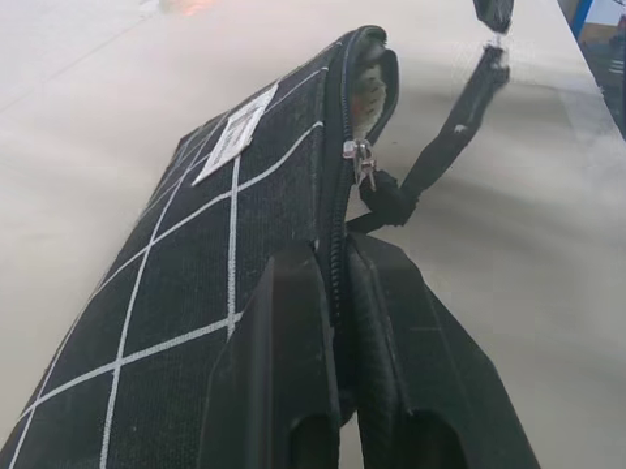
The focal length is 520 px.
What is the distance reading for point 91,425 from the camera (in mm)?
126

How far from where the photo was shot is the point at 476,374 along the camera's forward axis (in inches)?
2.52

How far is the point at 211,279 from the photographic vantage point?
13.1 centimetres

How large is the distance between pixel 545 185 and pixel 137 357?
24.5 centimetres

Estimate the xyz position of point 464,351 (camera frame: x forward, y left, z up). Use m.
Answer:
(0.066, -0.019, -0.015)

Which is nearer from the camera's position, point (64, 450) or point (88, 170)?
point (64, 450)

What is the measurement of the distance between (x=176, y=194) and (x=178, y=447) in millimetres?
106

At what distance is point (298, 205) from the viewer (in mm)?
120

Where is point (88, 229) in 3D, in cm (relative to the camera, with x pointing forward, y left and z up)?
(24.6, 11.0, 0.2)

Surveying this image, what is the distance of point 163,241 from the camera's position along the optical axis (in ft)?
0.545

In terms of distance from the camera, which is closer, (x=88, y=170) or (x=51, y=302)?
(x=51, y=302)

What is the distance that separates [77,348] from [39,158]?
0.185m

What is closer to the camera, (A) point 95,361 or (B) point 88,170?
(A) point 95,361

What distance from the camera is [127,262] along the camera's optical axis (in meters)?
0.177

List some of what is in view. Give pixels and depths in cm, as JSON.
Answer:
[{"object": "zipper", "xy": [357, 159], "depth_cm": 12.8}]

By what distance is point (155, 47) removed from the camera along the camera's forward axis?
43.2 centimetres

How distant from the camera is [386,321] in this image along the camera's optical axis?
68mm

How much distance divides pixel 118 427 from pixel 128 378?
13mm
